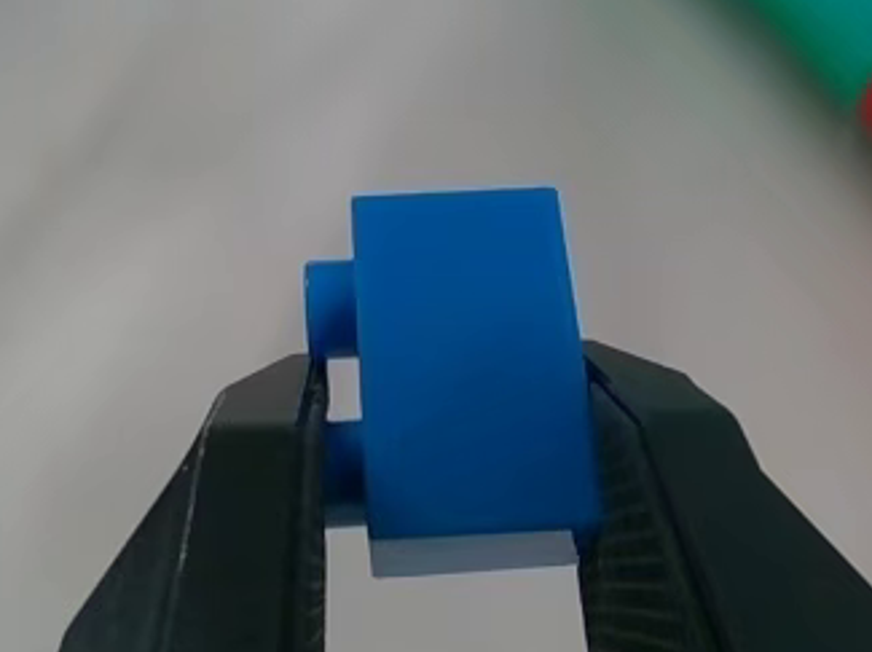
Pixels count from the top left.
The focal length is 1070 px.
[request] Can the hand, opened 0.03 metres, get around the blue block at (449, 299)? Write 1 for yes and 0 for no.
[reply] 1
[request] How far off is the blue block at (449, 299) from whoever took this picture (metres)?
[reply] 0.09 metres
